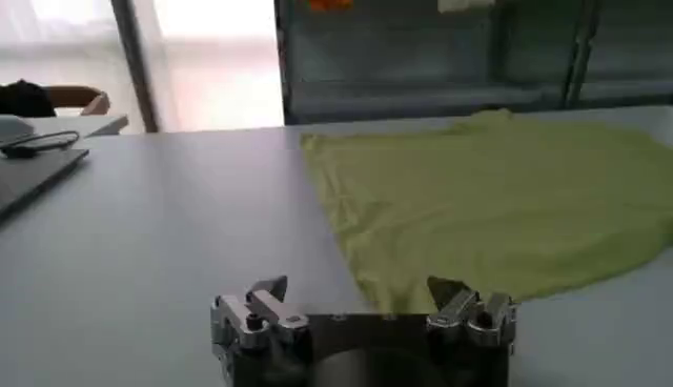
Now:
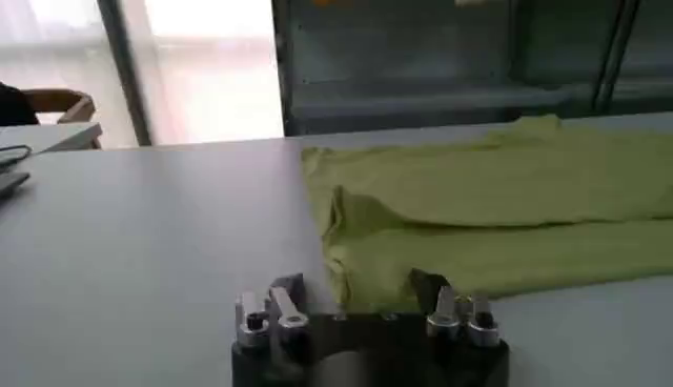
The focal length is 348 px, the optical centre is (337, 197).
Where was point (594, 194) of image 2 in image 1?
[518, 166]
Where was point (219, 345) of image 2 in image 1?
[248, 244]
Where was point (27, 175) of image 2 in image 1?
[87, 150]
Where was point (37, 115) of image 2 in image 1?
[55, 109]
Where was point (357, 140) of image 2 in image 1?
[346, 129]
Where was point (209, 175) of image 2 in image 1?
[228, 152]
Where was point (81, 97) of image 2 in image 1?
[97, 93]
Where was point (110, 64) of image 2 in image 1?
[123, 62]
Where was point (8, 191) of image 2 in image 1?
[73, 164]
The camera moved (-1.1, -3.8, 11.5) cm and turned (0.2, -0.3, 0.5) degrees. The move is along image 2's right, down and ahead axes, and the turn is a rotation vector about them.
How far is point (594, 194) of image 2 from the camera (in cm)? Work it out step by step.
In image 1: (518, 166)
Lens distortion: small
Corrected for the turn = (518, 166) rotated by (-0.2, 0.3, -0.5) degrees = (520, 166)
Shift in x = 520 - 594 = -74 px
Pixels from centre = 520 - 337 = 183 px
Depth = (focal length * move right - pixels from centre * move ahead) / shift = (348 * (-1.1) - 183 * 11.5) / (-74) = (-382.8 - 2104.5) / (-74) = -2487.3 / (-74) = 33.6 cm
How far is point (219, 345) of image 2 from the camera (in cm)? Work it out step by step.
In image 1: (248, 244)
Lens distortion: small
Corrected for the turn = (248, 244) rotated by (-0.2, 0.3, -0.5) degrees = (250, 246)
Shift in y = 246 - 345 = -99 px
Pixels from centre = 246 - 197 = 49 px
Depth = (focal length * move down - pixels from centre * move ahead) / shift = (348 * (-3.8) - 49 * 11.5) / (-99) = (-1322.4 - 563.5) / (-99) = -1885.9 / (-99) = 19.0 cm
